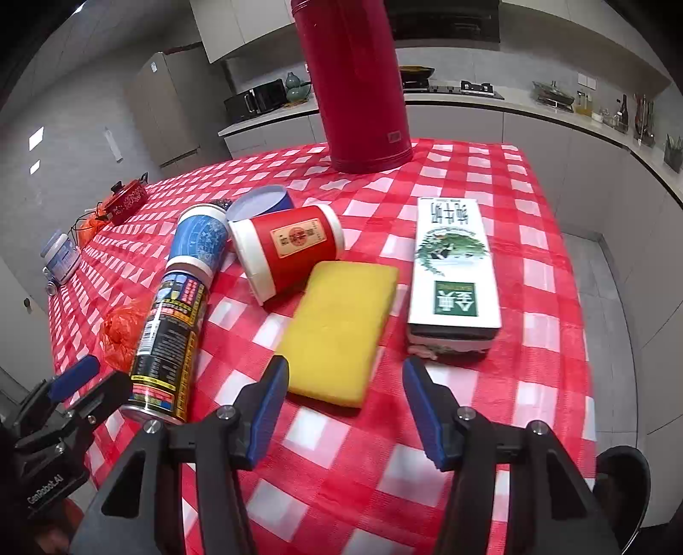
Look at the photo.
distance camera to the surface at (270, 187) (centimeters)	26.2
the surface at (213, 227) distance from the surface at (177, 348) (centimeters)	13.9
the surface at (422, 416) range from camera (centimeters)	8.5
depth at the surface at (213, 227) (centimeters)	24.8
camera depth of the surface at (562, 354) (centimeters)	13.1
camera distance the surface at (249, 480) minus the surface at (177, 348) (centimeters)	-4.1
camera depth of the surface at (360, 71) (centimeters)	23.4
